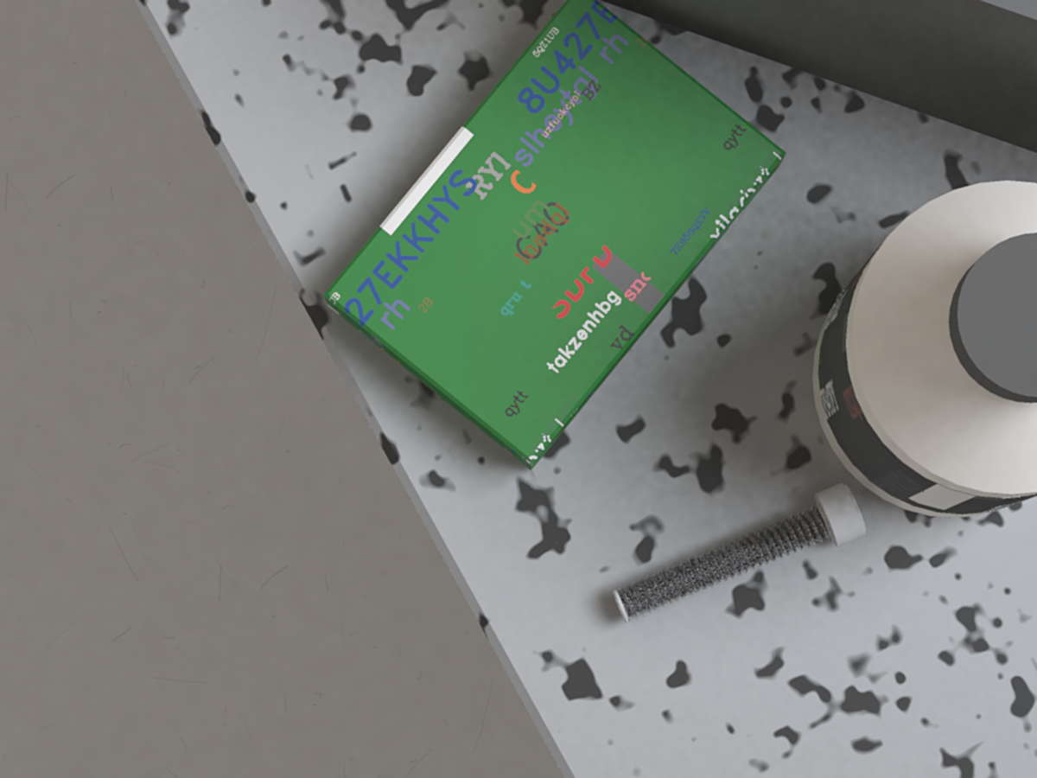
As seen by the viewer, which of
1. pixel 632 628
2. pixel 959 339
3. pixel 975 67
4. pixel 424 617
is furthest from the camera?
pixel 424 617

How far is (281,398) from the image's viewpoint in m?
1.51

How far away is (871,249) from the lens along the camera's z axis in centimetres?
76.9

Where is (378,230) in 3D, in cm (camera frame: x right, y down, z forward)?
(-3.0, -3.4, 74.7)

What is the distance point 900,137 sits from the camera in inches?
30.34

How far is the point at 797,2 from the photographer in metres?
0.71

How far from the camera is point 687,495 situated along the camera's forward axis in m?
0.76

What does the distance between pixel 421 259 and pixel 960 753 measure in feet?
0.52

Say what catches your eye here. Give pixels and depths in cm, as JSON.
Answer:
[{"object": "box", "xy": [554, 228], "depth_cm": 74.7}]

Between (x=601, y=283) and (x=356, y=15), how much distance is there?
0.08 m

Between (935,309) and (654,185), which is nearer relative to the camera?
(935,309)

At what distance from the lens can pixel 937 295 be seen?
65.8cm

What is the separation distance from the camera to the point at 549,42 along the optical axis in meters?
0.75

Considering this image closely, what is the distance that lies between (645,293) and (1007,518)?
9.4cm

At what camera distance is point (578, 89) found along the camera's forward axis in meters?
0.75

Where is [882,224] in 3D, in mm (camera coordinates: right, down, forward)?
(80, -36, 769)

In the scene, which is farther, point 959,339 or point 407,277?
point 407,277

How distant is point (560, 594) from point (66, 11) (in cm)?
81.9
